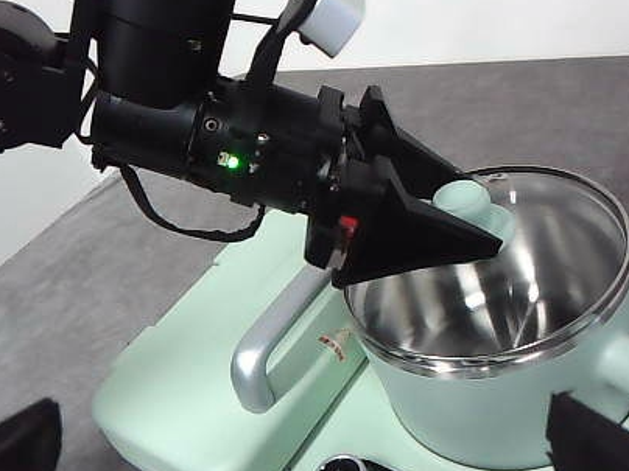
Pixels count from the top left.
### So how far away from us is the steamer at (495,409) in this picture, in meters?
0.351 m

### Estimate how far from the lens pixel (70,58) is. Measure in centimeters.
30.8 cm

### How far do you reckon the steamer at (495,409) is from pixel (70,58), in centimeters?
26.1 cm

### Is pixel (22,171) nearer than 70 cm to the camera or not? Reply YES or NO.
NO

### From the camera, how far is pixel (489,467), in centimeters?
38.3 cm

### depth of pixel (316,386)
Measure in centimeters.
45.1 cm

